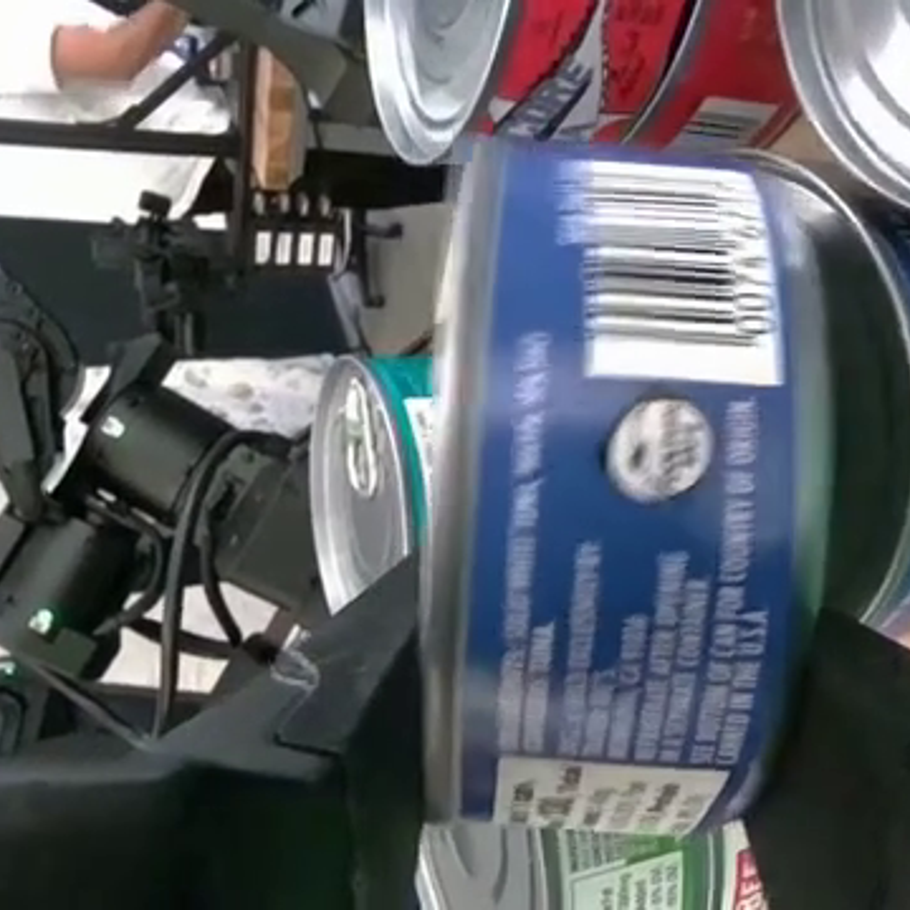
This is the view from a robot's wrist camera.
[request] Let's figure out how wide the blue-labelled can at [618, 506] is.
[reply] around 1.3 inches
[request] Figure out the length of the blue-labelled can at [618, 506].
[reply] around 2.6 inches
